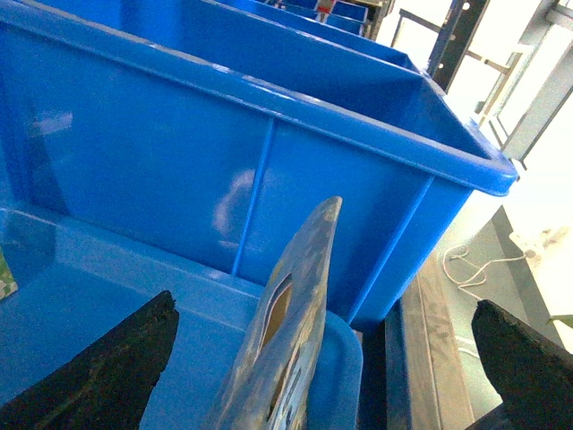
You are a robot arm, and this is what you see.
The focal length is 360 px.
Question: How far ahead of the fingertips, in the direction they point, is the bin seen at <203, 142>?
Answer: 147 mm

Question: Estimate the left/right move needed to align the gripper with the bin seen at <203, 142>.
Answer: left by 70 mm

